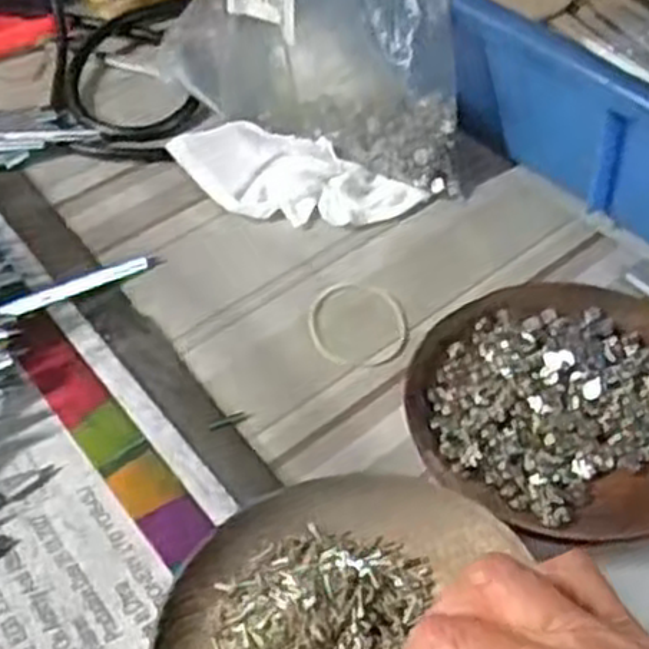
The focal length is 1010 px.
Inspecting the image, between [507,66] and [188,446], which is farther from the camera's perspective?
[507,66]

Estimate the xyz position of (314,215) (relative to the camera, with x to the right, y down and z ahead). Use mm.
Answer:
(-4, -48, 450)

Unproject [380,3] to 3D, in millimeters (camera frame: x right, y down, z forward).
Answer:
(23, -131, 412)

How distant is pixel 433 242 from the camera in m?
0.442

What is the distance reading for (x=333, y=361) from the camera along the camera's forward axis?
392mm

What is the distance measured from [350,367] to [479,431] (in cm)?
6.3

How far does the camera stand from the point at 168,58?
51.0cm

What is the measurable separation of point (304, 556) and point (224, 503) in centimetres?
4.4

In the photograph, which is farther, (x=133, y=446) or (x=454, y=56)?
(x=454, y=56)

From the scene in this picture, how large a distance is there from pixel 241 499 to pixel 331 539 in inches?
1.54

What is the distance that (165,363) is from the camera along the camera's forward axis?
1.298ft

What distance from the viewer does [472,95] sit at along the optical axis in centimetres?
47.6

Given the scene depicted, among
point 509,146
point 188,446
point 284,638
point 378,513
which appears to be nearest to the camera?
point 284,638

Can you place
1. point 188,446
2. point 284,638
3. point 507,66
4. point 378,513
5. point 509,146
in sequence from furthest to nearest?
point 509,146 > point 507,66 > point 188,446 > point 378,513 > point 284,638

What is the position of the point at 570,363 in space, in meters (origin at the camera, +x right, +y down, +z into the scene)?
(0.091, 0.014, 0.367)

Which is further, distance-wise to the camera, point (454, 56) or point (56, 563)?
point (454, 56)

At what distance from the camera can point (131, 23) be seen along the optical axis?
56.2cm

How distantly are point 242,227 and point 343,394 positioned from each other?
0.355 ft

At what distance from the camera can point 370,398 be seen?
374 mm

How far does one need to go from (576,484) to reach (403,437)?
0.203ft

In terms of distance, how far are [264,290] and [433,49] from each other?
5.11 inches

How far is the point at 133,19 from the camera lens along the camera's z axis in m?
0.562

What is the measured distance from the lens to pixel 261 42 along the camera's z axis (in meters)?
0.482
